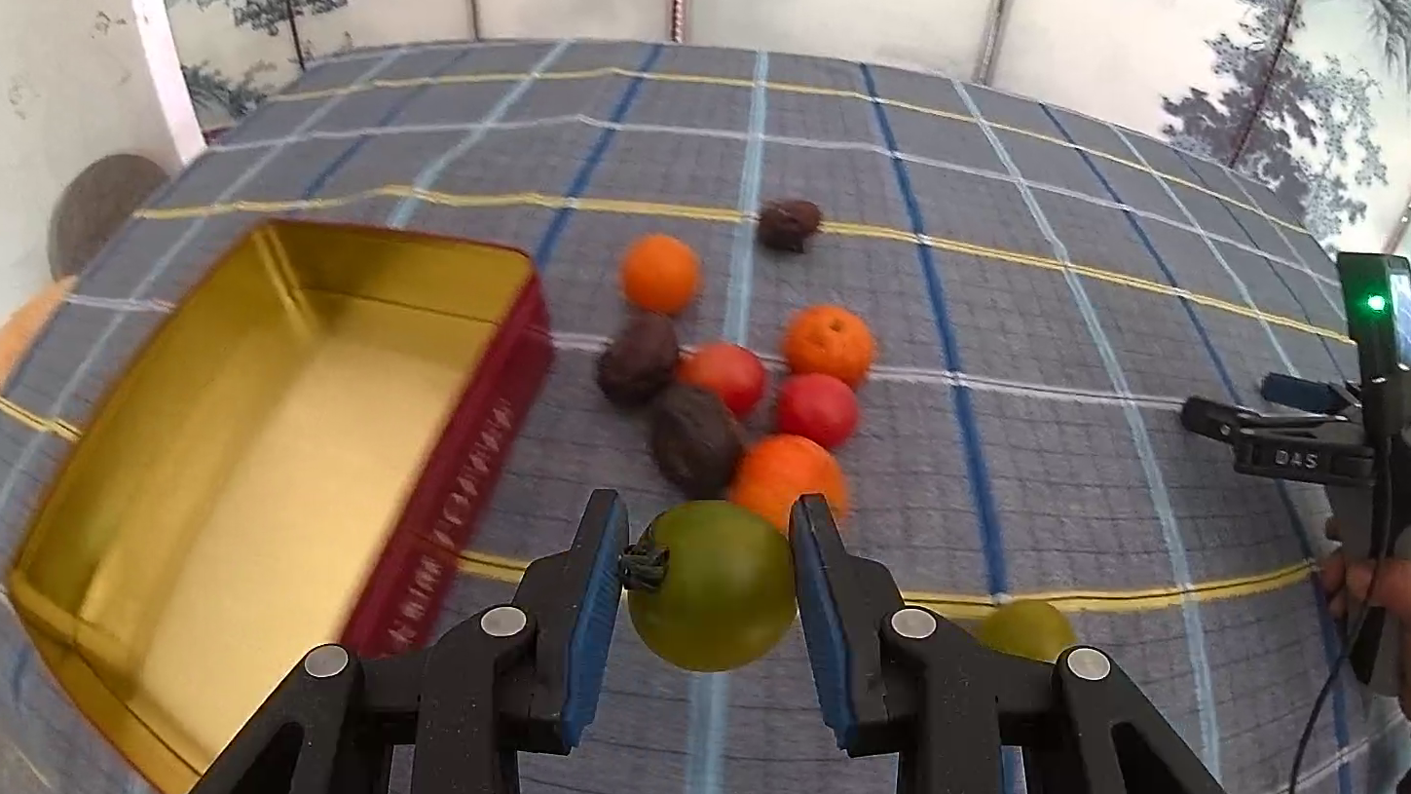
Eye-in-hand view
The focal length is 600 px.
Q1. Depth reading at the dark fruit near column 699, row 441? Use a full sentence.
A1. The photo places the dark fruit near column 699, row 441 at a depth of 0.193 metres.

Q2. From the camera, how far is the green fruit near column 721, row 609? Use a full sentence.
A2. In this image, the depth of the green fruit near column 721, row 609 is roughly 0.103 metres.

Q3. Please give distance of the green fruit near column 721, row 609 from the dark fruit near column 699, row 441. Use a full sentence.
A3. The real-world distance between the green fruit near column 721, row 609 and the dark fruit near column 699, row 441 is approximately 0.092 metres.

Q4. 0.01 metres of clearance, enough for the dark fruit near column 699, row 441?
A4. no

